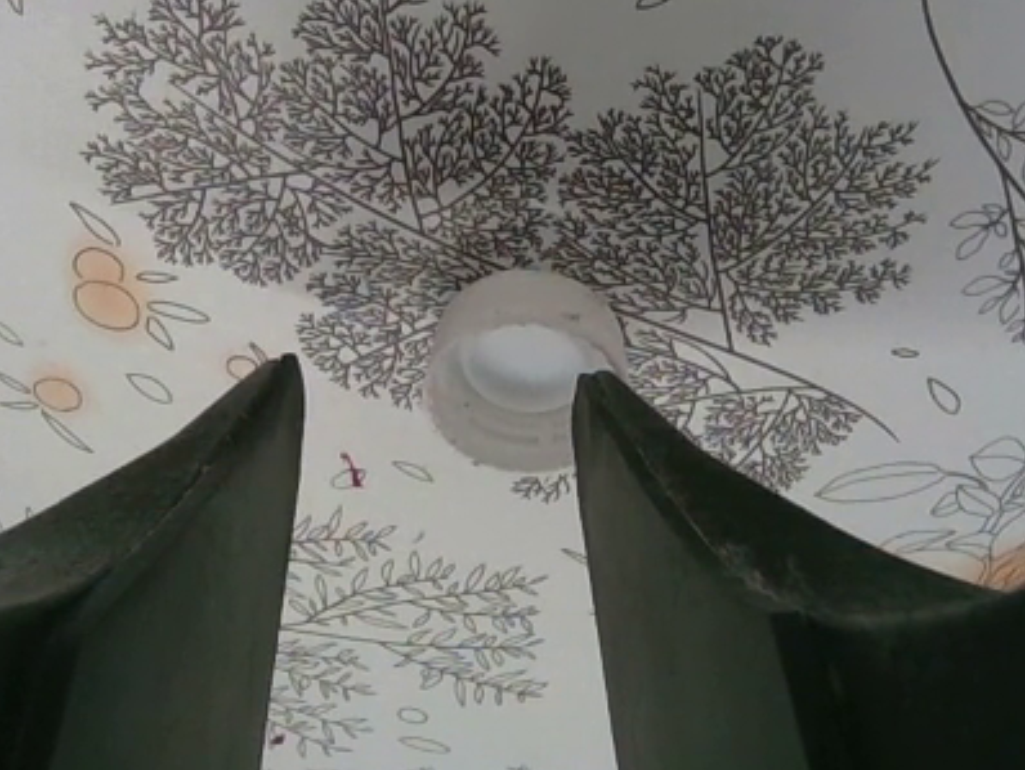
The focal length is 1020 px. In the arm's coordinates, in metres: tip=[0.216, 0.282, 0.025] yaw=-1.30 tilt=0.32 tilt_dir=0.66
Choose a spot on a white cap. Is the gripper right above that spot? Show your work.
White cap: at (521, 336)
Spot straight below the gripper: (447, 336)
Gap right in the image ≈ 0.011 m
Gap up in the image ≈ 0.000 m
Image right, in the arm's axes = (cos(yaw), sin(yaw)) = (cos(-1.30), sin(-1.30)) = (0.267, -0.964)
Image up, in the arm's axes = (-sin(yaw), cos(yaw)) = (0.964, 0.267)
Move = gap right × image right + gap up × image up = 0.011 × (0.267, -0.964) + 0.000 × (0.964, 0.267) = (0.003, -0.011) m
Target = tip + move = (0.216, 0.282) + (0.003, -0.011) = (0.219, 0.271) m
Length of the move = √(0.003² + (-0.011)²) = 0.011 m
Lined up (within 0.02 m)? 0.011 < 0.02, so yes
